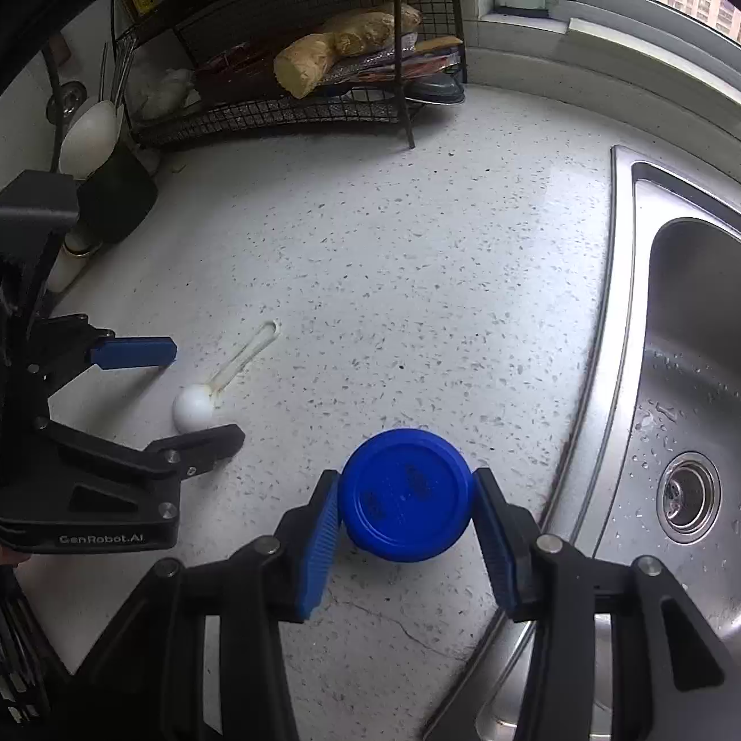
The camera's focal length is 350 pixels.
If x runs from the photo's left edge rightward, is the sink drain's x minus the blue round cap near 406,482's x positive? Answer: yes
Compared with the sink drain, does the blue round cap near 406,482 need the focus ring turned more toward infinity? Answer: no
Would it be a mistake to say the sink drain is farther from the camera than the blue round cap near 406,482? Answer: no
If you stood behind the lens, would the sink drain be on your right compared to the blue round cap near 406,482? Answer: yes
